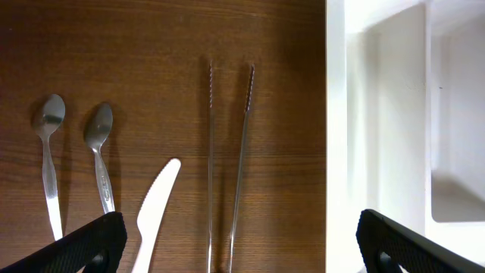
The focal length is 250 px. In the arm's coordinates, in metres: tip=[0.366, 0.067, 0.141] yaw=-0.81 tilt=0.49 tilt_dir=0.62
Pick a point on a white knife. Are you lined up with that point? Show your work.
White knife: at (155, 200)
Going straight down, the gripper lands at: (230, 175)
Offset right in the picture ≈ -0.072 m
Offset up in the picture ≈ -0.024 m
Picture right, in the arm's axes = (cos(yaw), sin(yaw)) = (cos(-0.81), sin(-0.81)) = (0.689, -0.724)
Picture up, in the arm's axes = (-sin(yaw), cos(yaw)) = (0.724, 0.689)
Move = offset right × picture right + offset up × picture up = -0.072 × (0.689, -0.724) + (-0.024) × (0.724, 0.689) = (-0.067, 0.036) m
New position = tip + move = (0.366, 0.067) + (-0.067, 0.036) = (0.299, 0.103) m
Length of the move = √((-0.067)² + 0.036²) = 0.076 m
Lined up (within 0.02 m)? 0.076 ≥ 0.02, so no
